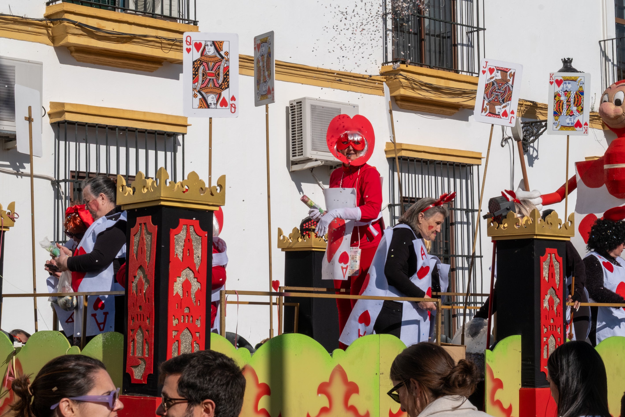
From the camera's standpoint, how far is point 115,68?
17.4 m

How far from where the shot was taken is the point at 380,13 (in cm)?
2155

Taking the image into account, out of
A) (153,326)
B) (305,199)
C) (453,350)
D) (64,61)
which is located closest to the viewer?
(153,326)

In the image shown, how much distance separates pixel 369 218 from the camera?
1150cm

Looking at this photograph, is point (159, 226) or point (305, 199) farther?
point (305, 199)

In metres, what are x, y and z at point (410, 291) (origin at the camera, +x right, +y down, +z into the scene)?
(0.62, 0.53, 10.87)

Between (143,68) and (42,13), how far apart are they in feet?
4.69

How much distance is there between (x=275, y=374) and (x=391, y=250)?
5.27ft

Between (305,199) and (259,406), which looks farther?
(305,199)

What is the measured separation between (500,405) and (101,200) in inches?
119

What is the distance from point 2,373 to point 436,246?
41.9ft

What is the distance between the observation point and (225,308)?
9.66m

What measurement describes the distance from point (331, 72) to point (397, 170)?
310cm

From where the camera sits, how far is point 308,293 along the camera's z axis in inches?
461

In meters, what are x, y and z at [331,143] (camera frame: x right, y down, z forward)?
(0.14, -0.47, 12.43)

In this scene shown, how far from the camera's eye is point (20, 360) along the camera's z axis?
1030cm

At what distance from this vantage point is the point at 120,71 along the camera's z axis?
17.4 meters

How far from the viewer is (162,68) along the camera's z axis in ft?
59.0

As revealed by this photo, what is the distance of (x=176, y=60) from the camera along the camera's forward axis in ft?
58.2

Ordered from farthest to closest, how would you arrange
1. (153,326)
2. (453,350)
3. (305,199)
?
(305,199) > (453,350) > (153,326)

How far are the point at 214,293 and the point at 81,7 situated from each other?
17.8 feet

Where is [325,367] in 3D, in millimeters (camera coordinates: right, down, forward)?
(75, 945, 10109)

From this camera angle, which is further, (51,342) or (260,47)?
(260,47)
